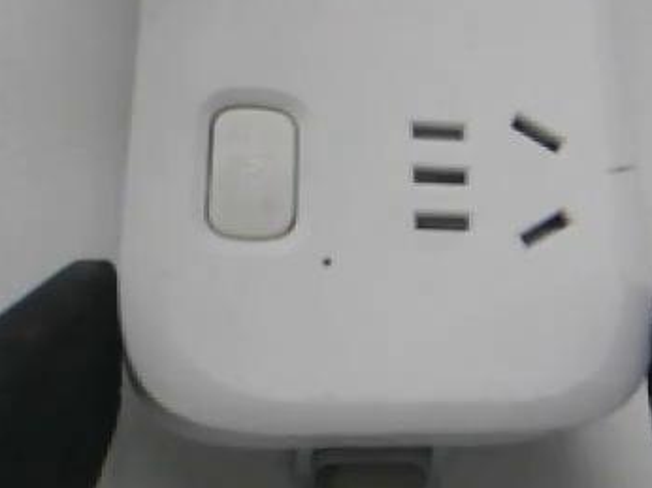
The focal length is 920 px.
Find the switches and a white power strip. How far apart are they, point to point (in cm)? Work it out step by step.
Switches: at (253, 170), depth ≈ 10.8 cm
White power strip: at (389, 85), depth ≈ 11.4 cm
Difference in the image plane ≈ 1.9 cm
Depth difference = 11.4 − 10.8 = 0.6 cm
Total distance = √(difference in the image plane² + depth difference²) = √(1.9² + 0.6²) = 2.0 cm
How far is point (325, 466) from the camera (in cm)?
12.6
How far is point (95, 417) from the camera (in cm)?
10.8
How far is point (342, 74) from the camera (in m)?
0.113
